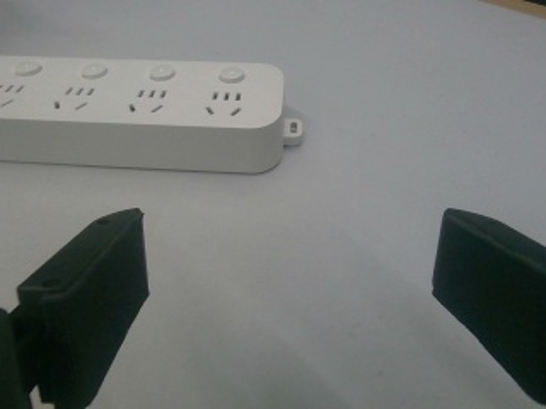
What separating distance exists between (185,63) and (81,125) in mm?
76

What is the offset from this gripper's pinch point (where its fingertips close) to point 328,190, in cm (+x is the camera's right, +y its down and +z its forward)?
(2.8, -1.4, 9.0)

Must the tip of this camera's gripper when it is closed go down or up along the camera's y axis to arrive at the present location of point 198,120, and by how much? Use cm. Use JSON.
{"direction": "up", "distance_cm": 4.9}

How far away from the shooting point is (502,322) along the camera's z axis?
0.080 meters

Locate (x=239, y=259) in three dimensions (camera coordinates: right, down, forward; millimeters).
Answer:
(-16, 25, 170)

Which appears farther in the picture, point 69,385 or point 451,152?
point 451,152

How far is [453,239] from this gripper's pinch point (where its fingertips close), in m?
0.047

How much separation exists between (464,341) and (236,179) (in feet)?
0.424

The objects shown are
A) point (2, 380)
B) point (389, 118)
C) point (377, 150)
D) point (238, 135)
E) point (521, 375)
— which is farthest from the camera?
point (389, 118)

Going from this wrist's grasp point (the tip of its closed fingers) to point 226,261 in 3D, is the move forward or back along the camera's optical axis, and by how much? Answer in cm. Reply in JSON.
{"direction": "forward", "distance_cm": 5.6}

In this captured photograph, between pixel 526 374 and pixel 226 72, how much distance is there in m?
0.195

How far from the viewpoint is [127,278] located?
0.082m

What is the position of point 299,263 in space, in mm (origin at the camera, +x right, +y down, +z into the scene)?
(12, 27, 170)

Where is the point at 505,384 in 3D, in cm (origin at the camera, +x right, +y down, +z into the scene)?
(8.4, 6.6, 14.0)

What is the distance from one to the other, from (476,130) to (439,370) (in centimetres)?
16.7

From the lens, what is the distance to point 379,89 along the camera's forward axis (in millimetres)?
275

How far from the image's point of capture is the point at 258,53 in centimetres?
30.7

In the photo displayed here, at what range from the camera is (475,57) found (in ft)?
1.036

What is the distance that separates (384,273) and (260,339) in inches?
2.51

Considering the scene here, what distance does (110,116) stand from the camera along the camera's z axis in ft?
0.612

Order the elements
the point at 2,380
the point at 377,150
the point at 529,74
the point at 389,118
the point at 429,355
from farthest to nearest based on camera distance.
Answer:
the point at 529,74
the point at 389,118
the point at 377,150
the point at 429,355
the point at 2,380

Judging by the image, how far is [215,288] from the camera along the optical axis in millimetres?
159

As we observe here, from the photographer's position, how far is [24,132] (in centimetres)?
19.0

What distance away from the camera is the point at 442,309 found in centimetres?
15.9

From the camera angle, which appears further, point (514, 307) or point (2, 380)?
point (514, 307)

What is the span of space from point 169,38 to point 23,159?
17.8 cm

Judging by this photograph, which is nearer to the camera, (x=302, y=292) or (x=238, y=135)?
(x=302, y=292)
